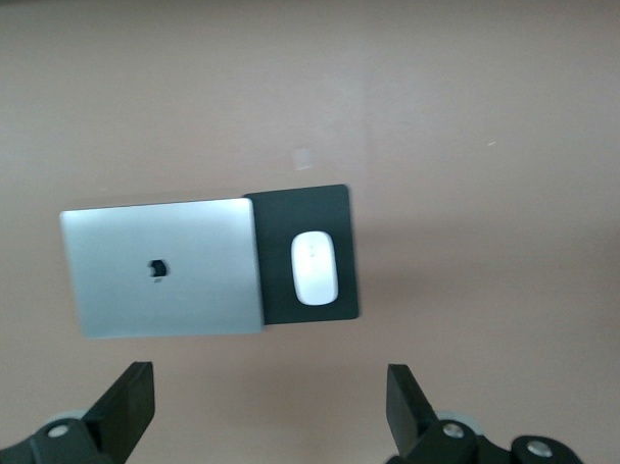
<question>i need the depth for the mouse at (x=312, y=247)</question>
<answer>about 59.3 centimeters</answer>
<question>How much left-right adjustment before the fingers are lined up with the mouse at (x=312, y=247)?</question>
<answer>right: 3.3 centimeters</answer>
